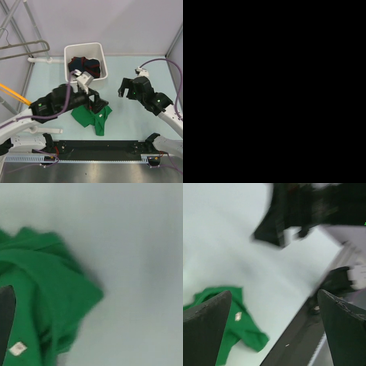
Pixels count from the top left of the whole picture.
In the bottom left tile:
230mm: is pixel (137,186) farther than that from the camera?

yes

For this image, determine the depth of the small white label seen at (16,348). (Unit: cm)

approx. 34.8cm

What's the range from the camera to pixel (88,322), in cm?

approx. 39.1cm

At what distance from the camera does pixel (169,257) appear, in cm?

approx. 35.8cm

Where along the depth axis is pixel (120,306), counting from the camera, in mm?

approx. 377mm

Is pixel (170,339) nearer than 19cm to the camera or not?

no

